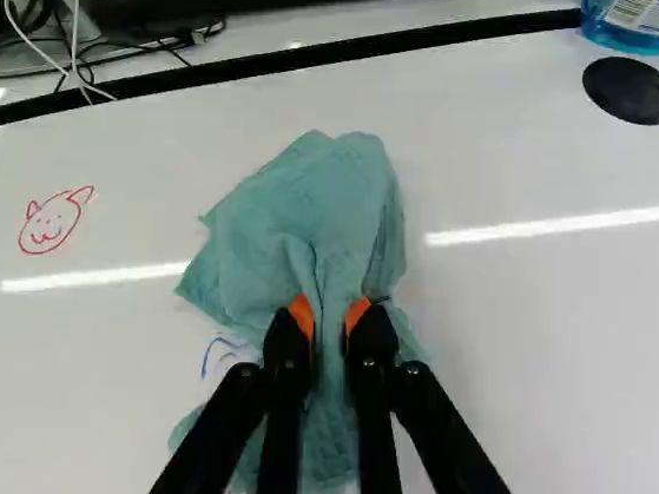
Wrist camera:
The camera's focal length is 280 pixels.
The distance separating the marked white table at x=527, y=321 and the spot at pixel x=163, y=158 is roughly 13.6 inches.
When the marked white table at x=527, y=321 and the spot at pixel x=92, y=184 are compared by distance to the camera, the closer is the marked white table at x=527, y=321.
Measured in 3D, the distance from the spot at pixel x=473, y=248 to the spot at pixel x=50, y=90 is 19.4 inches.
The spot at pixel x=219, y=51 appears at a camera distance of 12.7 inches.
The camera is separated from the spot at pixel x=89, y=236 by 9.8 inches.
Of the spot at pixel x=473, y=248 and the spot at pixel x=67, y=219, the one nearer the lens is the spot at pixel x=473, y=248.
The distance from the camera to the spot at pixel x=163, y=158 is 10.9 inches.
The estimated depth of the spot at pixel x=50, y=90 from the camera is 12.7 inches.
